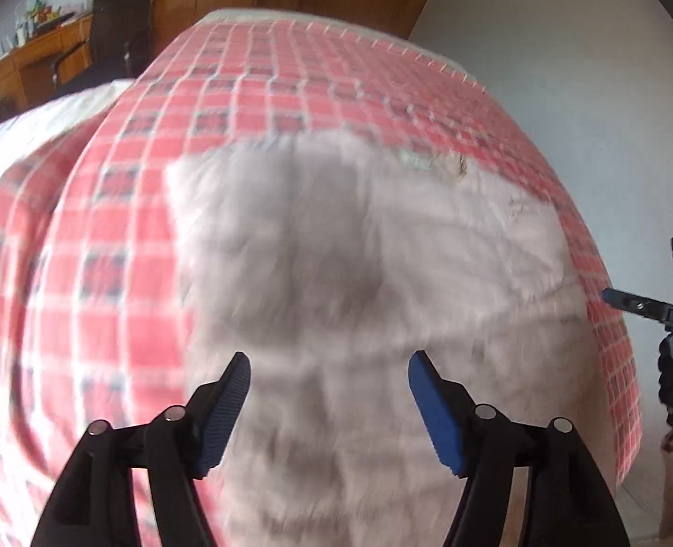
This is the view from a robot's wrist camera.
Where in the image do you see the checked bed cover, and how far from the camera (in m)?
<109, 261>, 0.168 m

